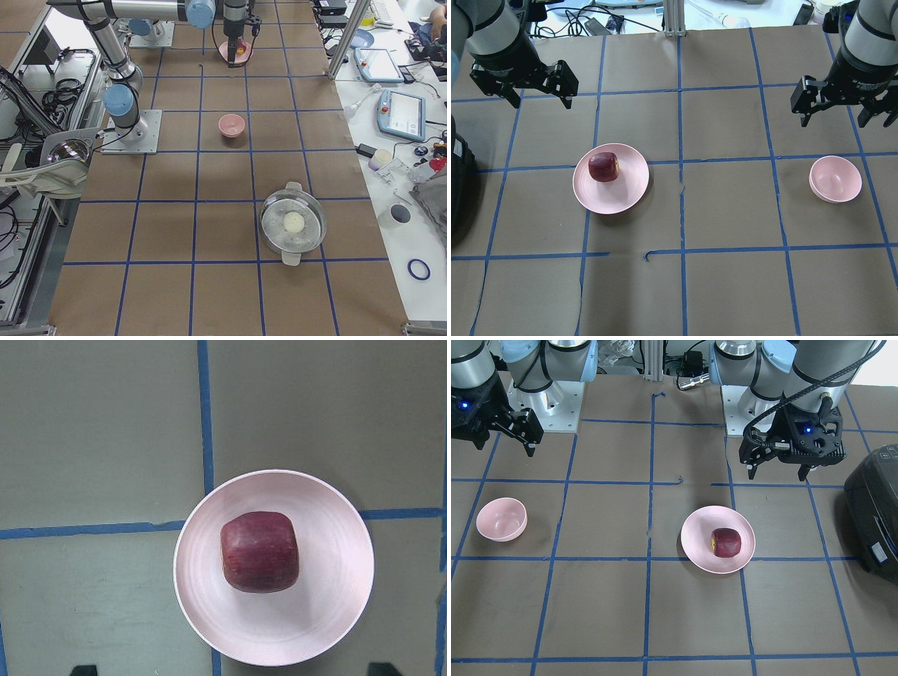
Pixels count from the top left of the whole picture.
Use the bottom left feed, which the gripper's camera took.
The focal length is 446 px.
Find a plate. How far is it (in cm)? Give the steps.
Position in the image: (326, 617)
Opposite edges: (174, 567), (374, 567)
Size in the image = 374 - 174 = 200 px
True size ≈ 19.7 cm
Distance from the camera = focal length * true size / size in the image = 446 * 19.7 / 200 = 43.9 cm
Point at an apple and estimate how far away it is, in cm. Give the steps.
Position in the image: (259, 551)
Opposite edges: (256, 512), (264, 593)
Size in the image = sqrt((264 - 256)^2 + (593 - 512)^2) = 81 px
True size ≈ 7.3 cm
Distance from the camera = focal length * true size / size in the image = 446 * 7.3 / 81 = 40.2 cm
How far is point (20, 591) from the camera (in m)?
0.481
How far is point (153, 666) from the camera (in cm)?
49.3
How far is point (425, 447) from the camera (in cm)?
44.1
